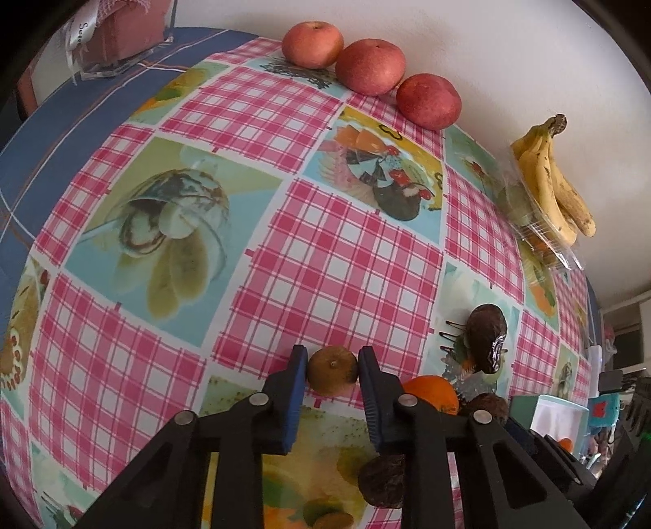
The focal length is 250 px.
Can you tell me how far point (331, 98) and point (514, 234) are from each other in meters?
0.259

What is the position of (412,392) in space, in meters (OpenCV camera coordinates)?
(0.045, 0.057, 0.121)

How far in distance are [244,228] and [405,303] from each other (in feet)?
0.363

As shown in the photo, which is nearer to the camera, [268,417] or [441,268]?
[268,417]

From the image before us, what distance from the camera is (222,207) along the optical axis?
5.28 inches

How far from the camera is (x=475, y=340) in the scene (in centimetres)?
15.7

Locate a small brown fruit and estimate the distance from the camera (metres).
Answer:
(333, 370), 0.108 metres

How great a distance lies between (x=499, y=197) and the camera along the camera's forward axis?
9.34 inches

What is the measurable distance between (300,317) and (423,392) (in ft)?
0.259

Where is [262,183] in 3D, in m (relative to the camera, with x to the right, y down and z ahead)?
(-0.043, -0.066, 0.146)

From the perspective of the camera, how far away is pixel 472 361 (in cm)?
16.7

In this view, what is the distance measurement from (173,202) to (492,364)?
0.245 metres

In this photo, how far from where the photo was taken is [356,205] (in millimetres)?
163

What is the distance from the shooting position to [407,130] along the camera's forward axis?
0.221m

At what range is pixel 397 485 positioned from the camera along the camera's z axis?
95 millimetres

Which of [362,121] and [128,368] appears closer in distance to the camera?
[128,368]

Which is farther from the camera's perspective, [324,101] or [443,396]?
[324,101]

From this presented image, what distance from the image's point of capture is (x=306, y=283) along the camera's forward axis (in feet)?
0.458
